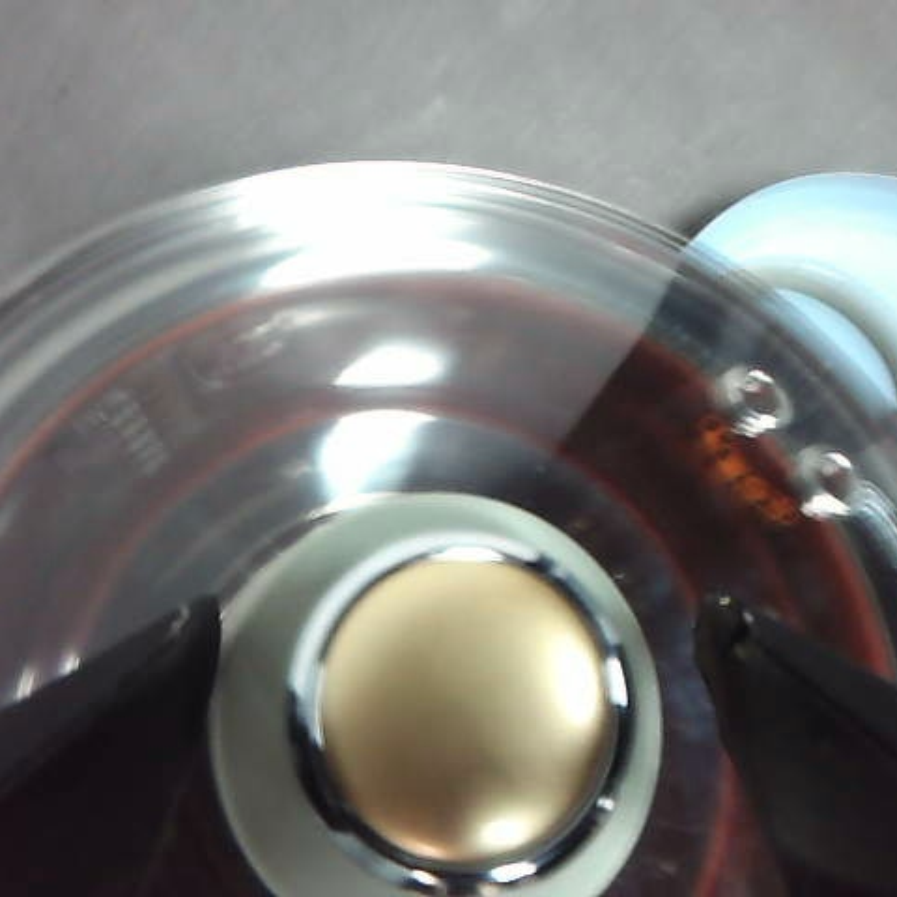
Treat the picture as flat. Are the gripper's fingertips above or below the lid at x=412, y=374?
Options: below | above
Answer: below
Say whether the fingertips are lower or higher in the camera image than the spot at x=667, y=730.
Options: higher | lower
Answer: higher
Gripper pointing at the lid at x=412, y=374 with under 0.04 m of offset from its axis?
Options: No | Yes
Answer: Yes
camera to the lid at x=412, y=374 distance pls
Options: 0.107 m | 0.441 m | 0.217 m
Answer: 0.217 m
